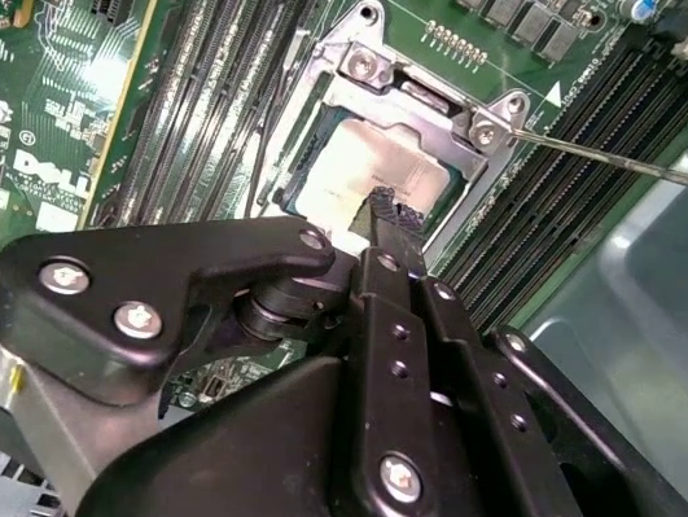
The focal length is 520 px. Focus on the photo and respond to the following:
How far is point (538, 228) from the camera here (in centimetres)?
19.2

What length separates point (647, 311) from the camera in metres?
0.170

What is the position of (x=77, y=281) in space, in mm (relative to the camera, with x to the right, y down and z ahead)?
(-37, 3, 71)

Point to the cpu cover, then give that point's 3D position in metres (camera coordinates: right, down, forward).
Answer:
[430, 92], at (0.028, -0.053, 0.163)

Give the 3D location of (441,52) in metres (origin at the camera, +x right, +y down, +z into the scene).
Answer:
(0.030, -0.064, 0.160)

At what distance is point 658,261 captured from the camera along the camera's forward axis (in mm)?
177

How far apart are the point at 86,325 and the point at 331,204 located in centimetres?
12.1

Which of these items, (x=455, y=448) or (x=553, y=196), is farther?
(x=553, y=196)

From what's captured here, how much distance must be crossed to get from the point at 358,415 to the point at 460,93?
12.5 cm

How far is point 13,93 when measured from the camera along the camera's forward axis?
16.4cm

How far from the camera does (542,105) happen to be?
17.0 centimetres

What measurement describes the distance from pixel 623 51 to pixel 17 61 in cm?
18.8

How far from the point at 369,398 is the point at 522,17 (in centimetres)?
12.8

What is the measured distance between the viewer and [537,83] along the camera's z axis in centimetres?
16.6

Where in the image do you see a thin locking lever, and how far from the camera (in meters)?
[604,157], 0.130 meters

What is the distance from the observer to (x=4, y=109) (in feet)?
0.545

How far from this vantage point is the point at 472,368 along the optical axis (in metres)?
0.094

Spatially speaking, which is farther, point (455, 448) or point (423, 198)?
point (423, 198)

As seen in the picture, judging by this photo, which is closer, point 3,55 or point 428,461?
point 428,461
